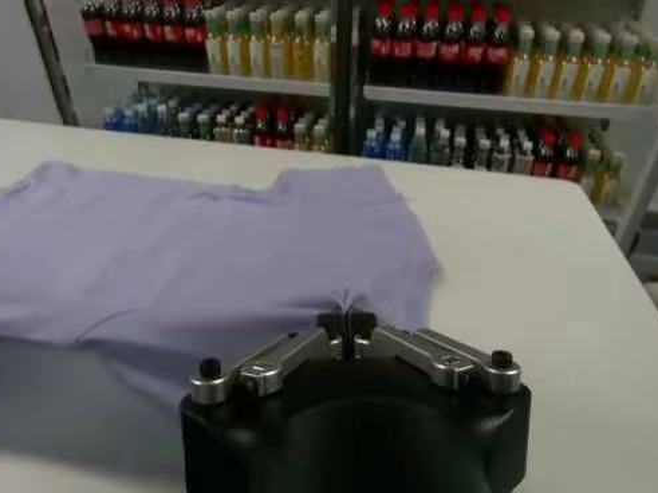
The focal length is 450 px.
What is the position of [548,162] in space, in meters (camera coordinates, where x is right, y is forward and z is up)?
(0.720, 1.409, 0.274)

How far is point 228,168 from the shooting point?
678 mm

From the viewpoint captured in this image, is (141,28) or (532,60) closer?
(532,60)

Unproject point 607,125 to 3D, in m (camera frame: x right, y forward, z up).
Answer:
(1.050, 1.603, 0.457)

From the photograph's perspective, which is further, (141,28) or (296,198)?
(141,28)

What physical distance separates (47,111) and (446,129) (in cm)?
212.0

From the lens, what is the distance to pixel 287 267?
47.1cm

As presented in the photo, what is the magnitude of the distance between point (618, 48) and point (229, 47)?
119.1 centimetres

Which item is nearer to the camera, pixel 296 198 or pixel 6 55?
pixel 296 198

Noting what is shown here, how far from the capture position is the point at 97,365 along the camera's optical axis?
362 mm

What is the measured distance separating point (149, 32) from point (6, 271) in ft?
4.305

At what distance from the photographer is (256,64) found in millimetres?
1486

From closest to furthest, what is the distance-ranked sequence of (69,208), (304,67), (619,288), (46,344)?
1. (46,344)
2. (619,288)
3. (69,208)
4. (304,67)

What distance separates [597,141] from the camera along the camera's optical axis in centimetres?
147.4

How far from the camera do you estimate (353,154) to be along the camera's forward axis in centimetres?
152.1

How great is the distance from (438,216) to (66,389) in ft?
1.423

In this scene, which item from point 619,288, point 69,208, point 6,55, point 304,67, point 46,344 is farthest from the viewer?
point 6,55

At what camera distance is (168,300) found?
41.9 cm

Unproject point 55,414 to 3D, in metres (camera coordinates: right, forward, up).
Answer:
(-0.193, 0.324, -0.119)

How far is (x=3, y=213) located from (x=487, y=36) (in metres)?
1.293

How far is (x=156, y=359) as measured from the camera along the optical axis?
14.01 inches

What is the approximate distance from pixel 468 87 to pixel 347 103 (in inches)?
15.29

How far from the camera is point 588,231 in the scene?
21.48 inches
